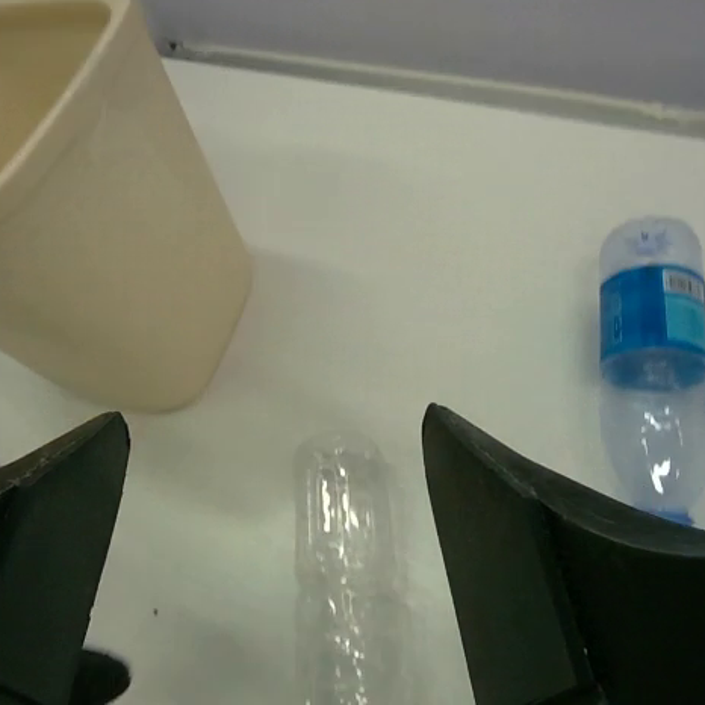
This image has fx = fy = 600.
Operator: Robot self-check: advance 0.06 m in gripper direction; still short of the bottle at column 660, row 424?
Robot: Yes
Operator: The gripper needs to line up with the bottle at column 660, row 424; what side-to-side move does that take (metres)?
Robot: 0.225 to the right
